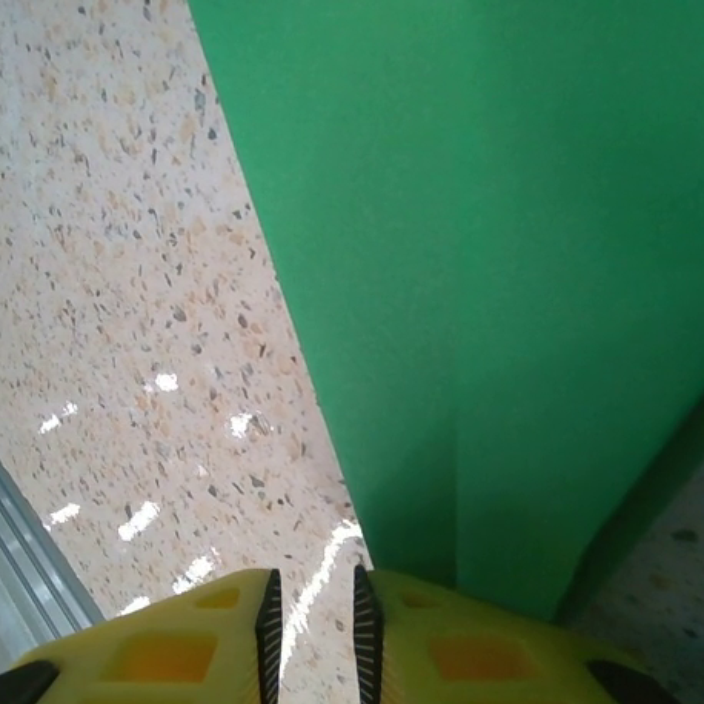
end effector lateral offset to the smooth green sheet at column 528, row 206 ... Right 23 millimetres.
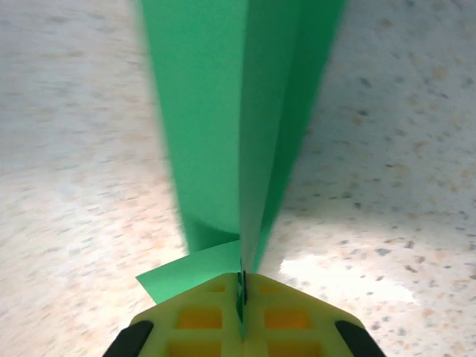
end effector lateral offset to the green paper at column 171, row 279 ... Left 31 millimetres.
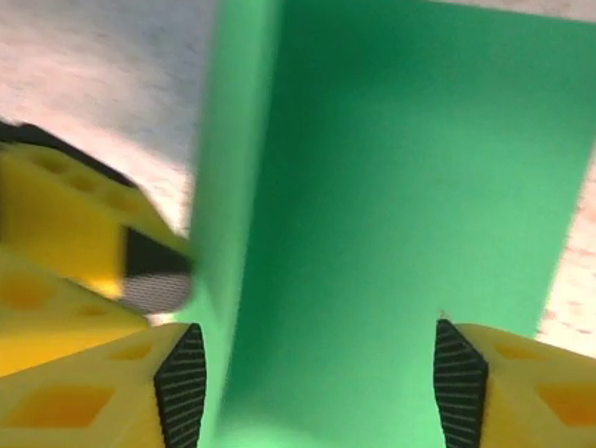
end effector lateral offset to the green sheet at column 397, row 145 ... Right 25 millimetres.
